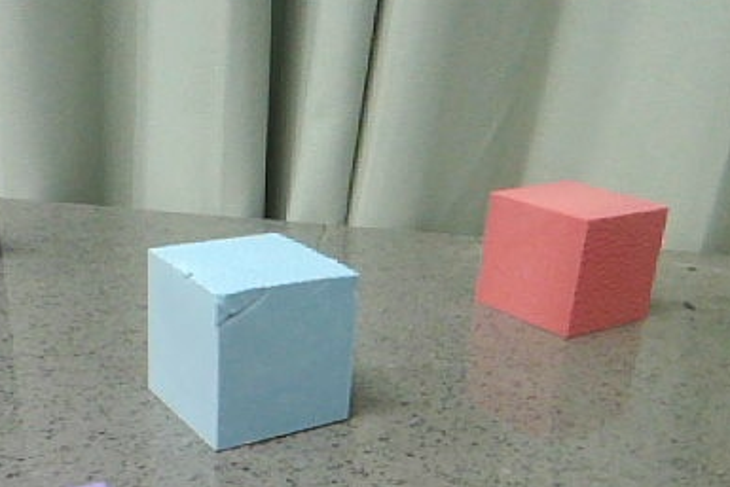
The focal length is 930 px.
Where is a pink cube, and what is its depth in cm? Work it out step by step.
Location: (569, 247)
Endpoints: (483, 243), (653, 275)
Span in pixels = sqrt((653 - 483)^2 + (275 - 243)^2) = 173 px
Actual span: about 8.3 cm
Depth = focal length * actual span / span in pixels = 930 * 8.3 / 173 = 44.6 cm
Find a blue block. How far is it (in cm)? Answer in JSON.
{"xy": [249, 313], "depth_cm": 32.7}
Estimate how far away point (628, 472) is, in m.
0.335
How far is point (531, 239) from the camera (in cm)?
46.1
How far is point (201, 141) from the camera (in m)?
0.640
